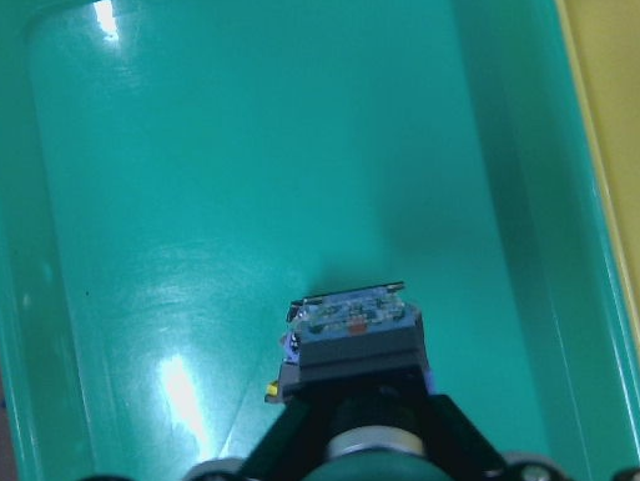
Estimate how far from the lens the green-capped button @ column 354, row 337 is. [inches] 6.2 inches.
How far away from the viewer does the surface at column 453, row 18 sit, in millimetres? 256 millimetres.
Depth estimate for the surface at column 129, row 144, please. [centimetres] 26.5 centimetres.
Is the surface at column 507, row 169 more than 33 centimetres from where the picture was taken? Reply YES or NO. NO.
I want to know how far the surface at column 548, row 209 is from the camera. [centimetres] 24.0 centimetres.
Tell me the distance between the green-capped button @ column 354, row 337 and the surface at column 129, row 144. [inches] 6.4 inches.
